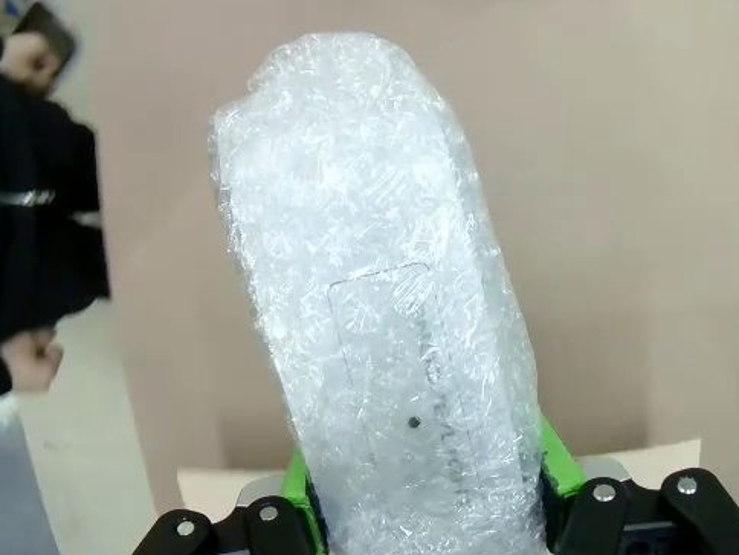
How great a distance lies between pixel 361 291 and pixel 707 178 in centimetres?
39.6

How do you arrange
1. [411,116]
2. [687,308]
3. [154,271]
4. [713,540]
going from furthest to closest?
[154,271], [687,308], [411,116], [713,540]

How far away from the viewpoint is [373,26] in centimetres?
40.8

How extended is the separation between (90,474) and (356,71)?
1.755m

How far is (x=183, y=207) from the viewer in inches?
17.35

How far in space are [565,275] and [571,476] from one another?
0.317 metres

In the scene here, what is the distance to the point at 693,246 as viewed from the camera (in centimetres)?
39.0

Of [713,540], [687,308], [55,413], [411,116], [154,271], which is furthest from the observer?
[55,413]

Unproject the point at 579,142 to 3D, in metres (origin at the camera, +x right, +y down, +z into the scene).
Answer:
(0.161, -0.104, 0.396)

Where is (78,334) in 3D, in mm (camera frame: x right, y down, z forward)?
(-848, 164, 1454)

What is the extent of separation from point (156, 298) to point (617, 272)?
38.0cm

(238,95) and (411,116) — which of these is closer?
(411,116)

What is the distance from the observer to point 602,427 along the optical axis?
41.2 centimetres

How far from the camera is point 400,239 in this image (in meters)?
0.110

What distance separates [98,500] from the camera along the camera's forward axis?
1.499 meters

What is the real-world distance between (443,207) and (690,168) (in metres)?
0.374

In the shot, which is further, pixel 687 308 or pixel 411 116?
pixel 687 308

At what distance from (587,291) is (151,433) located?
394 mm

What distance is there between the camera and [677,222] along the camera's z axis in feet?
1.282

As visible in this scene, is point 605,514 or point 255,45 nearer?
point 605,514

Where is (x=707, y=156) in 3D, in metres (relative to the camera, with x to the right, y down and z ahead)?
(0.273, -0.098, 0.382)

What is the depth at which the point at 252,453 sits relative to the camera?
1.481ft

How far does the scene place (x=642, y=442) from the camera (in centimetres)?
40.9
